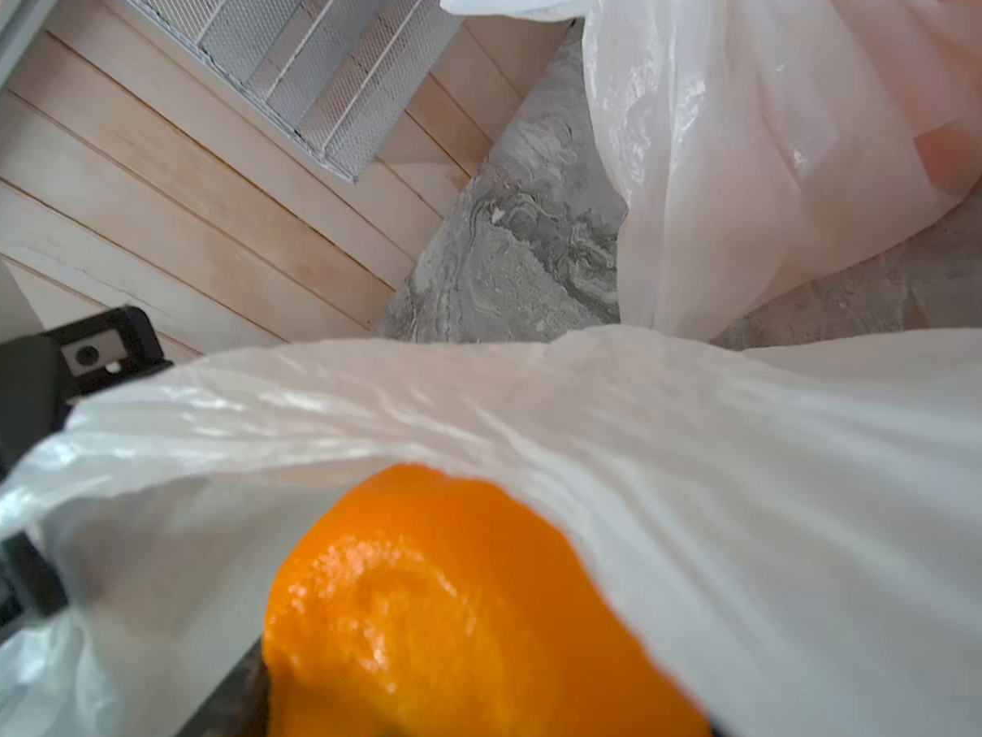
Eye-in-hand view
> For the part of the plastic bag @ (810, 61) to be kept by the crop, which half of the frame should be trimmed off, right or left?
A. left
B. right
A.
> Hit the plastic bag @ (810, 61) from its left side, as seen in the image: would it move toward the picture's middle?
A. no
B. yes
A.
